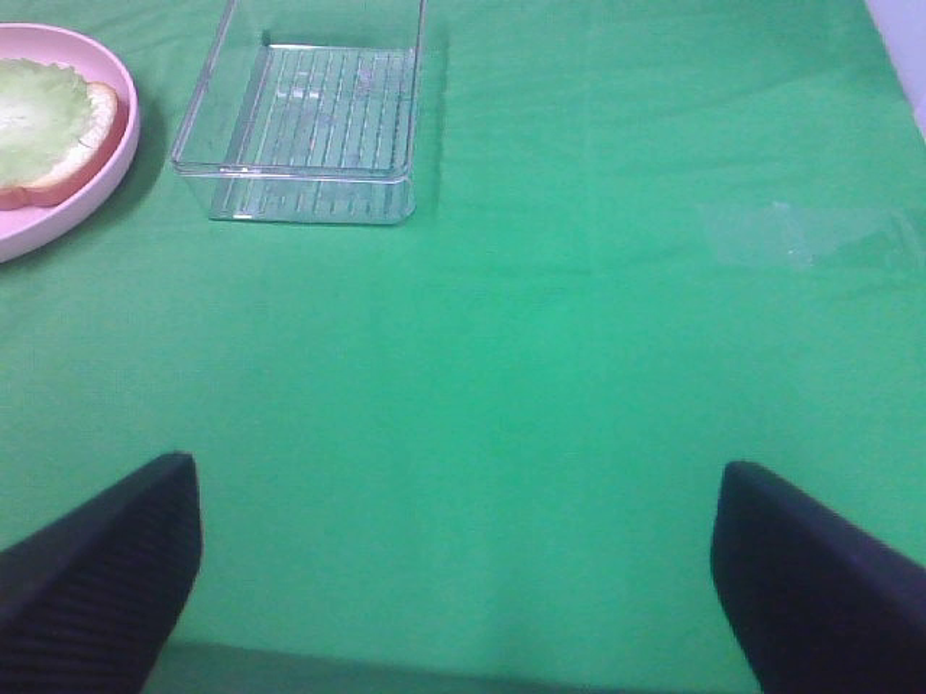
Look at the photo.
fingertips—the bread at (78, 165) distance? (in millimeters)
=> 397 mm
